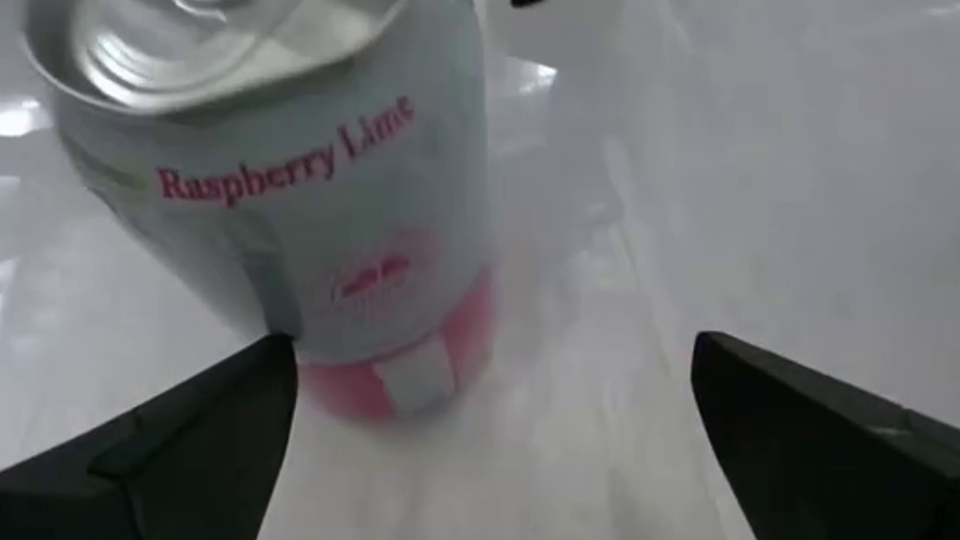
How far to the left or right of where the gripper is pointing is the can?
Left 28 mm.

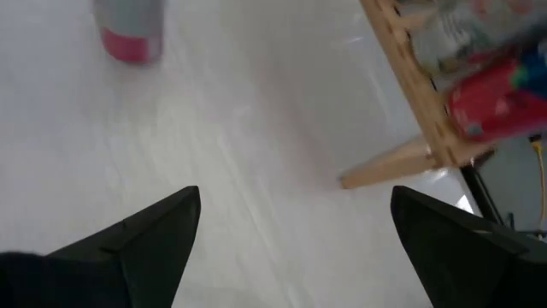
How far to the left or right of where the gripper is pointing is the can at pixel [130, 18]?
Left 145 mm.

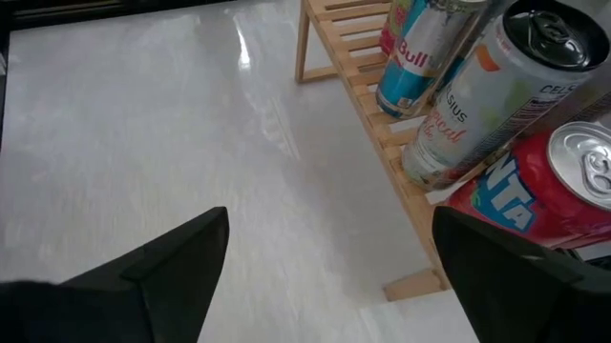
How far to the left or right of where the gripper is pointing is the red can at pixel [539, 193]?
Right 121 mm.

